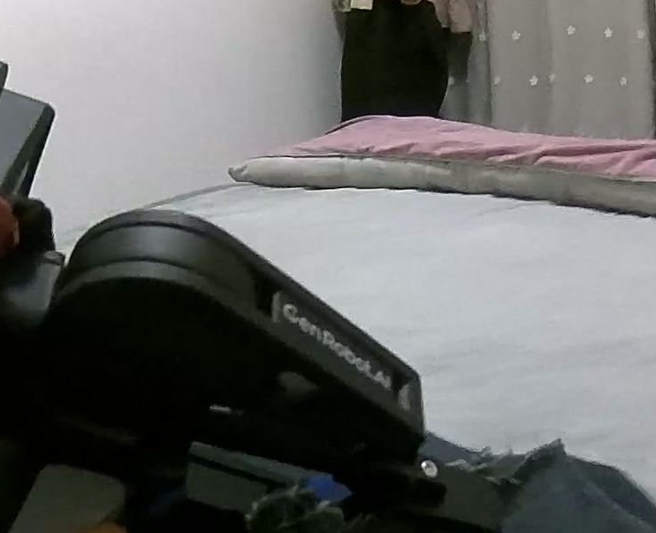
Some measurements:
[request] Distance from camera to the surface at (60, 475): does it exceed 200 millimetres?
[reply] nope
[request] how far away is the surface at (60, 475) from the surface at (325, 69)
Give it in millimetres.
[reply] 2580 millimetres
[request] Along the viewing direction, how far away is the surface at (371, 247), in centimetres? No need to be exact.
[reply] 80 centimetres
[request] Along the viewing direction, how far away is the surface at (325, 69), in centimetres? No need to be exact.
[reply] 257 centimetres
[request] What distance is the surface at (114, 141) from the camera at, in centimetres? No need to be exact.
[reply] 186 centimetres
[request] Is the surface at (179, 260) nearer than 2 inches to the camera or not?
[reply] nope
